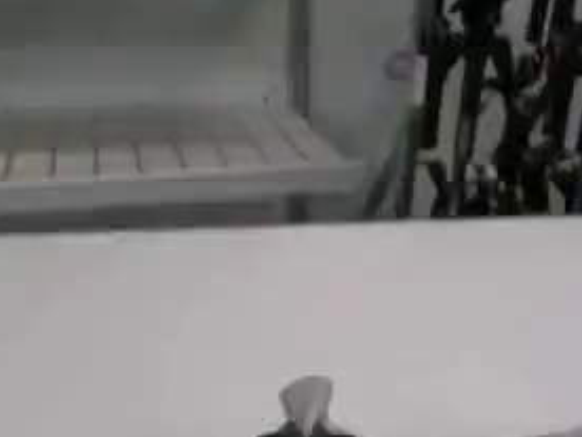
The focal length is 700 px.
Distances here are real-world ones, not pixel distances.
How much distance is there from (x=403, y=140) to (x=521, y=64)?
26.1cm

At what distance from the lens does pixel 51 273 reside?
1.579ft

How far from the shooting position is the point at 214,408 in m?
0.344

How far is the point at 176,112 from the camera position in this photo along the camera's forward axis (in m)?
1.226

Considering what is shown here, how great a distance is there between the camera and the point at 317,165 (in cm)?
98.7

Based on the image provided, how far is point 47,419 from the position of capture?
1.074ft

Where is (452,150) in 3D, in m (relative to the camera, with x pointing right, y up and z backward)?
(0.272, 0.112, -1.207)

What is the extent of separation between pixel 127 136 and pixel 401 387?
32.31 inches

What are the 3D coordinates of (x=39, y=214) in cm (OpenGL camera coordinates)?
(-33.4, 0.5, -90.9)

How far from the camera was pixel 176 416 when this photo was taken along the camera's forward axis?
335 millimetres

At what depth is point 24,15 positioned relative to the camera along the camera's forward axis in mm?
1144

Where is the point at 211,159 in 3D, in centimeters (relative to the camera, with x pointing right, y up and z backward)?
(-11.4, 8.2, -99.8)

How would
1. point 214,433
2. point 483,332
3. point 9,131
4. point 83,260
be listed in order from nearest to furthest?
point 214,433
point 483,332
point 83,260
point 9,131

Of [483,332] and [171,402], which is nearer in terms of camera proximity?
[171,402]

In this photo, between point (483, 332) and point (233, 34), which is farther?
point (233, 34)

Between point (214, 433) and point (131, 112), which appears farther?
point (131, 112)

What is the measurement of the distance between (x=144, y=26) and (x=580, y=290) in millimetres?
923

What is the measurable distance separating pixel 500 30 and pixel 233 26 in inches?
17.66

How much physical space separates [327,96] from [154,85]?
0.313m

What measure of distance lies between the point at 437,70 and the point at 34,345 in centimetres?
98.6

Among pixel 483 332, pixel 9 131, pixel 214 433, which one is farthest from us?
pixel 9 131

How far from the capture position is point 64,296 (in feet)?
1.480

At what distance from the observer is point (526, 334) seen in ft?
1.408
